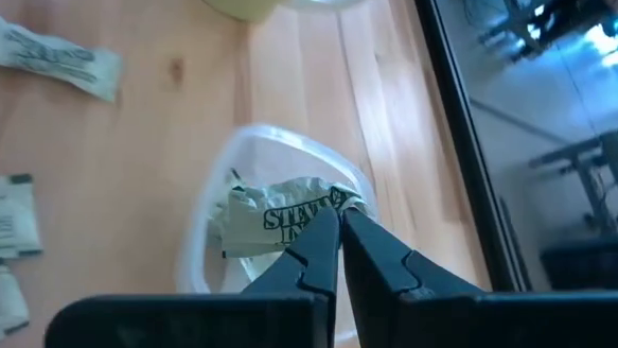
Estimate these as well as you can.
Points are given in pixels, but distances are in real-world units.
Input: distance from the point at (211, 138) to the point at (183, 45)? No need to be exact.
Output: 6 centimetres
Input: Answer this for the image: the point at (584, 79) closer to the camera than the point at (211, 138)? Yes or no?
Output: no
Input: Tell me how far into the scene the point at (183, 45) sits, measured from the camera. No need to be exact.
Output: 21 centimetres
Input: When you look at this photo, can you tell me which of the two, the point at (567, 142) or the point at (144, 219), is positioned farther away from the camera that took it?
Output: the point at (567, 142)
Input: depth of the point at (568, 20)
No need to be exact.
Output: 283 centimetres
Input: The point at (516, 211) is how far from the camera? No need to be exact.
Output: 221 centimetres
